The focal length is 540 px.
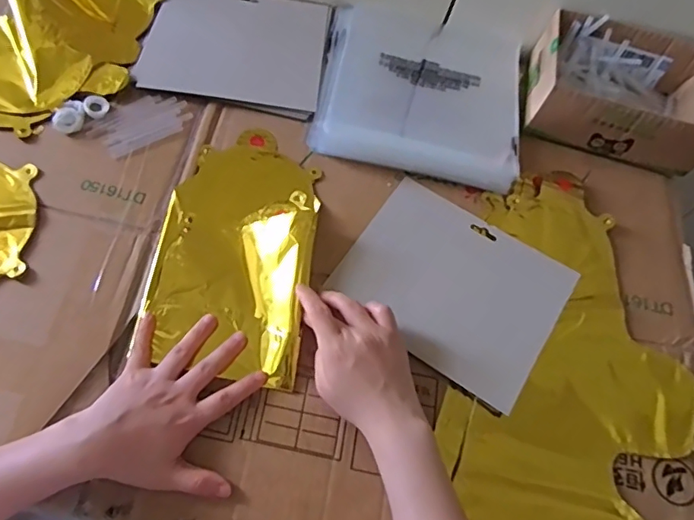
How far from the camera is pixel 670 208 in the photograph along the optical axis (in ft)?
2.036

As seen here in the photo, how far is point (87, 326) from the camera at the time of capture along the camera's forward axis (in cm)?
45.7

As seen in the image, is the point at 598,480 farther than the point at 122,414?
Yes

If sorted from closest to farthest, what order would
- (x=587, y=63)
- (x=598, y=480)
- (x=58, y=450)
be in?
(x=58, y=450) < (x=598, y=480) < (x=587, y=63)

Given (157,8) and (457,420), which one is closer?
(457,420)

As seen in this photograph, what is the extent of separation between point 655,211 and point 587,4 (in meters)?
0.243

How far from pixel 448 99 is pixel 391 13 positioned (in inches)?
5.26

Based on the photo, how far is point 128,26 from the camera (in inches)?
23.93

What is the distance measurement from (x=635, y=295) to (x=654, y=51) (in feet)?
0.947

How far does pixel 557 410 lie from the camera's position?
497 mm

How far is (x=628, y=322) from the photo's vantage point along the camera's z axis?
549mm

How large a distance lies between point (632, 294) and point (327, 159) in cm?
32.7

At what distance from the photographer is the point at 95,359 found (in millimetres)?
446

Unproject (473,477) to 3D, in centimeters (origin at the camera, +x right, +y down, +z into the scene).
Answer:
(10.1, 17.9, 46.1)

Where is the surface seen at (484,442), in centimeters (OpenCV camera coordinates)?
(11.4, 15.4, 47.5)

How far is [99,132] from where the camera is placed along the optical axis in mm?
539

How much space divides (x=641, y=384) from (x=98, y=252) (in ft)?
1.661

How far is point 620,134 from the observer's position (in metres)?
0.606

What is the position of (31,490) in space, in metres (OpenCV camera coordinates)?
(-0.224, 0.164, 0.361)

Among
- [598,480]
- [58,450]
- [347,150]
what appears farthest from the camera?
[347,150]

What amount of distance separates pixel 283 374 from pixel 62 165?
0.307 metres

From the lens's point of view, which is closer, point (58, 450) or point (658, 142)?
point (58, 450)

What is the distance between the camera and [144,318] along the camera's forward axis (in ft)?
1.526
